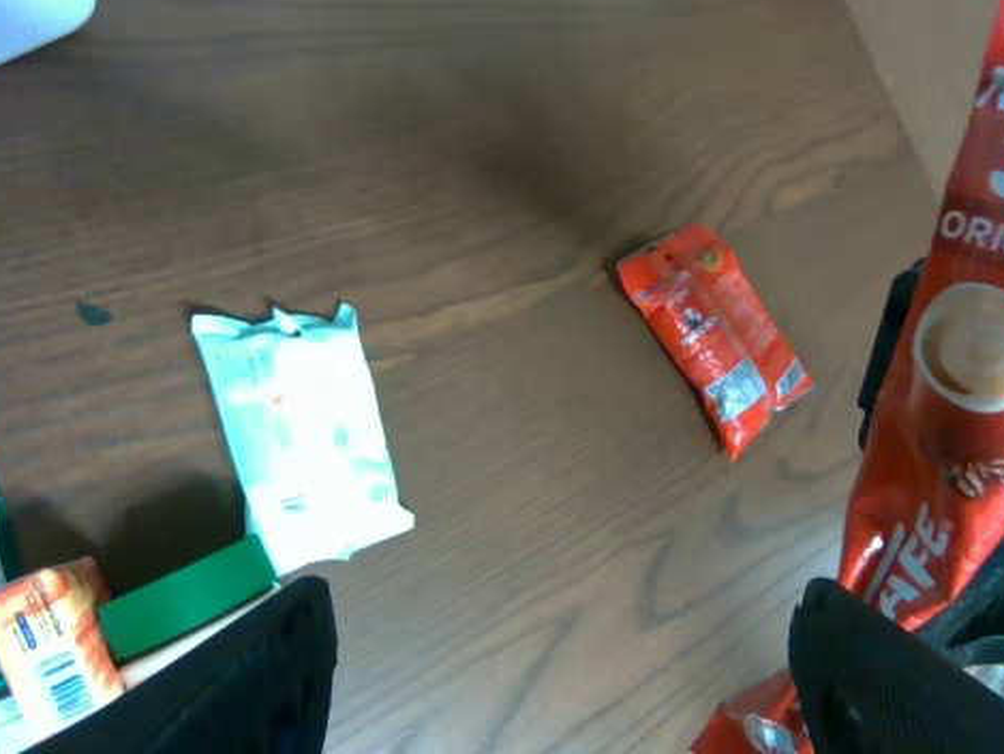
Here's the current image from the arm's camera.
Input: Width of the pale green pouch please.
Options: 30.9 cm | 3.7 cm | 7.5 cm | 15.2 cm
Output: 7.5 cm
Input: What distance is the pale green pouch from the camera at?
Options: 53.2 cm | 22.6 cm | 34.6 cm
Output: 34.6 cm
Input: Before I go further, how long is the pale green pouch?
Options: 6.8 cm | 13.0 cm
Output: 13.0 cm
